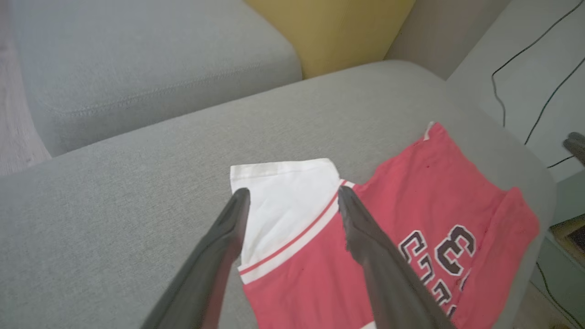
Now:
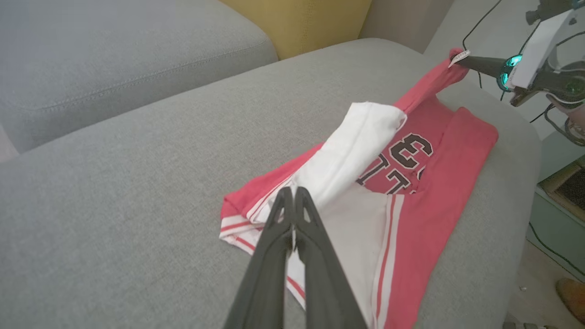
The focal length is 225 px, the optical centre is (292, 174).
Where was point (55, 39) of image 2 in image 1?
[88, 40]
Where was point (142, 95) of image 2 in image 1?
[167, 104]
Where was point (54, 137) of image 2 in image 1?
[80, 139]
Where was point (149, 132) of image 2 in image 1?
[172, 156]
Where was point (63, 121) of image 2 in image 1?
[90, 125]
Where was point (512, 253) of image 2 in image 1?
[506, 313]
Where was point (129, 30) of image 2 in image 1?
[160, 37]
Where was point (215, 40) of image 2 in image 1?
[243, 53]
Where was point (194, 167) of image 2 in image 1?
[212, 199]
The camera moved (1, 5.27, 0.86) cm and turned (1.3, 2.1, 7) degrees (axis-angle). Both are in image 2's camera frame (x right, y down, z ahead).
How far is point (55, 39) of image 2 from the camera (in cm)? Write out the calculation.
Match in image 1: (88, 40)
Lens distortion: too large to triangulate
Depth by eye ≈ 37.7 cm
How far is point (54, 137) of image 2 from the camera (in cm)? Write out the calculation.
Match in image 1: (80, 139)
Lens distortion: too large to triangulate
Depth by eye ≈ 33.5 cm
